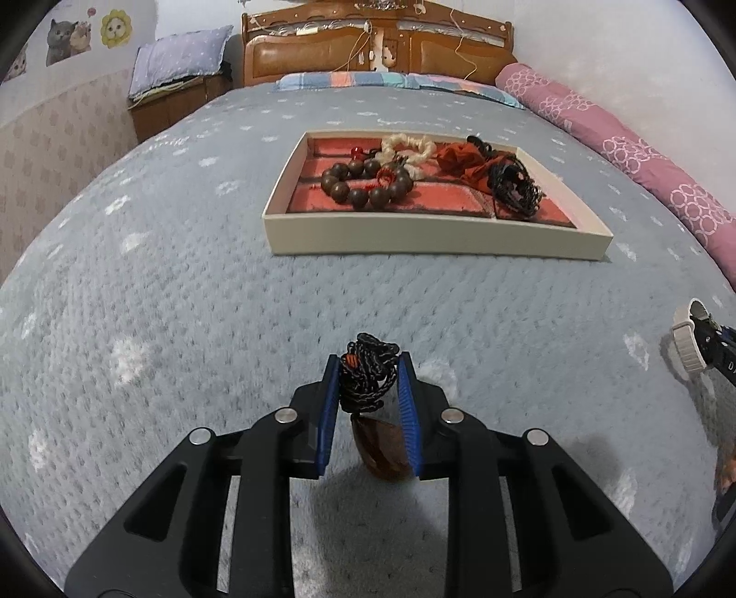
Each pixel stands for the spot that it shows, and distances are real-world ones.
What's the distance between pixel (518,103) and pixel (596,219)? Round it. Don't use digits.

One hundred forty-one centimetres

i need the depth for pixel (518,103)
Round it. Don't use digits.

One hundred twelve centimetres

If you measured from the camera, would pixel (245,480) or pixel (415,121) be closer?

Pixel (245,480)

